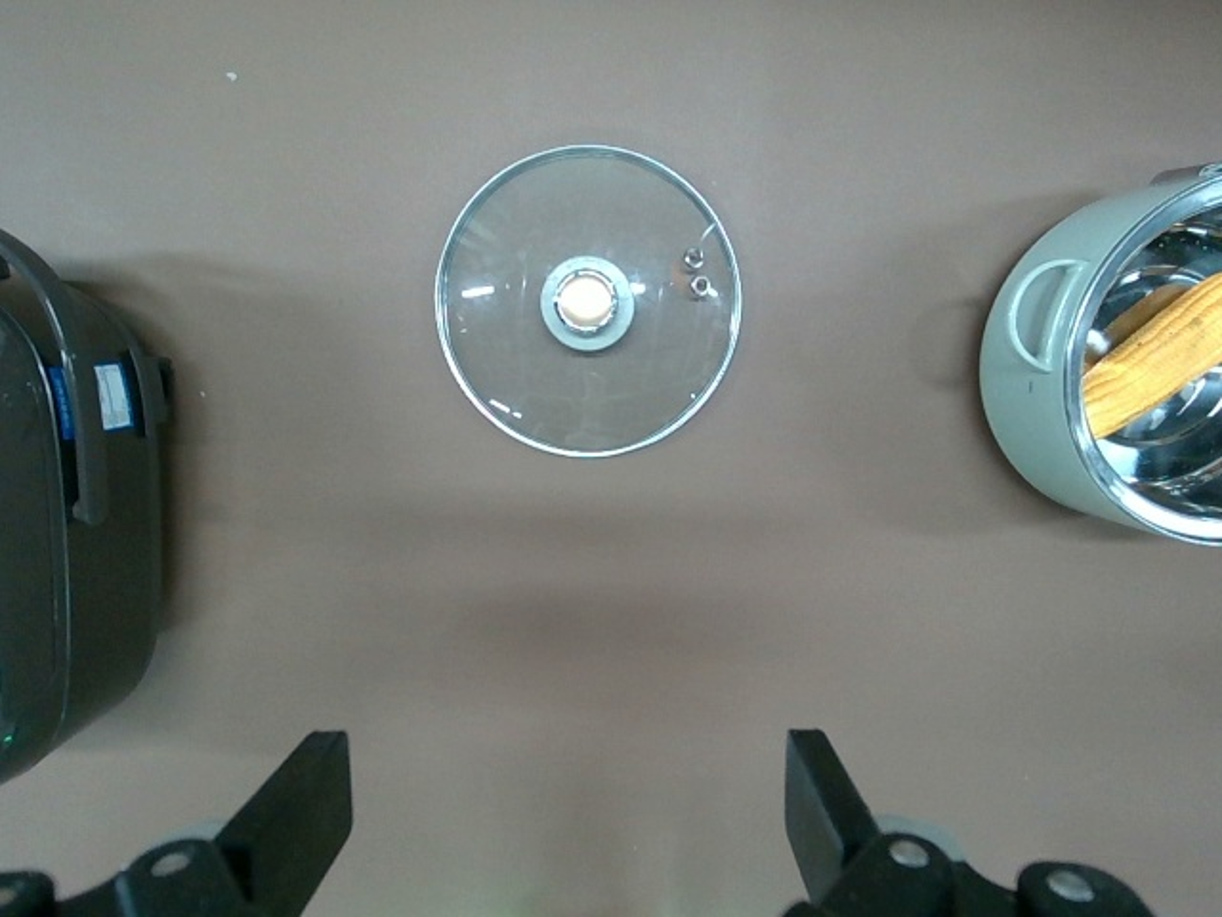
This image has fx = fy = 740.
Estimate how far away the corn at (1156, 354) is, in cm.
53.2
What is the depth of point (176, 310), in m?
0.589
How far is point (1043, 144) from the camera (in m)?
0.568
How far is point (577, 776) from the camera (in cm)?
65.1
